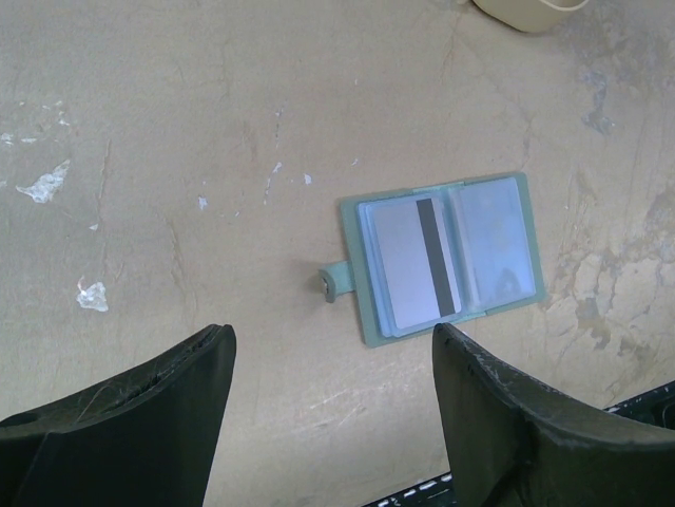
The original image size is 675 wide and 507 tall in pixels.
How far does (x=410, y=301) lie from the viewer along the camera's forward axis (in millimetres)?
319

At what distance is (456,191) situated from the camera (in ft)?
1.103

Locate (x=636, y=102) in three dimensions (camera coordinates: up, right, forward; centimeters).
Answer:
(13.9, 27.6, 40.5)

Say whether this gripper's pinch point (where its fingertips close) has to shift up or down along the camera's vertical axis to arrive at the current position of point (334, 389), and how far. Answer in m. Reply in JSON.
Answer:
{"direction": "down", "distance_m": 0.067}

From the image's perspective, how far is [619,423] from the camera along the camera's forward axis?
7.1 cm

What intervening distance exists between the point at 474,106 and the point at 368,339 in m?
0.200

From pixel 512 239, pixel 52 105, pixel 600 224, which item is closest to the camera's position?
pixel 52 105

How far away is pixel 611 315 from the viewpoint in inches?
15.12

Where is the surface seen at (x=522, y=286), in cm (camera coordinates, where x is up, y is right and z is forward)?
(-2.6, 14.5, 34.8)

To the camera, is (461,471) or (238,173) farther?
(238,173)

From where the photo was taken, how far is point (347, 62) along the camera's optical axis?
326 mm

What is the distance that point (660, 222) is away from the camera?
0.406 metres

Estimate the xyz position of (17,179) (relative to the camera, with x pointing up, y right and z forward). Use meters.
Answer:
(0.042, -0.183, 0.265)

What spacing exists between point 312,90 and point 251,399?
21.3cm

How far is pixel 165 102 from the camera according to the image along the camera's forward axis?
0.290m

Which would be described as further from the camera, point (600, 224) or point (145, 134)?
point (600, 224)

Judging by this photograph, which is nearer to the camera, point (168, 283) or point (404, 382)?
point (168, 283)

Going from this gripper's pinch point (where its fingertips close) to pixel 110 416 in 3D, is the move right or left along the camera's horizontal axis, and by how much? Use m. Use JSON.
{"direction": "left", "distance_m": 0.035}

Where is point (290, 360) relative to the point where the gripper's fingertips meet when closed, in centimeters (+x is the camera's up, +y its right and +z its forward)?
(-4.5, -2.9, 15.5)

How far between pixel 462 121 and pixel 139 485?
1.090ft

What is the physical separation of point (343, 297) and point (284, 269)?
0.149 feet

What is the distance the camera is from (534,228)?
0.362 metres

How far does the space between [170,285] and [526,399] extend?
0.245 m

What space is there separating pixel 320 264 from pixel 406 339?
0.084 metres

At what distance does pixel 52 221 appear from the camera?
269 mm

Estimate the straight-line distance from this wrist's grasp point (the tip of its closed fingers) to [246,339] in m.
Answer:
0.161

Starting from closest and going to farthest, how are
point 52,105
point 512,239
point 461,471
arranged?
1. point 461,471
2. point 52,105
3. point 512,239
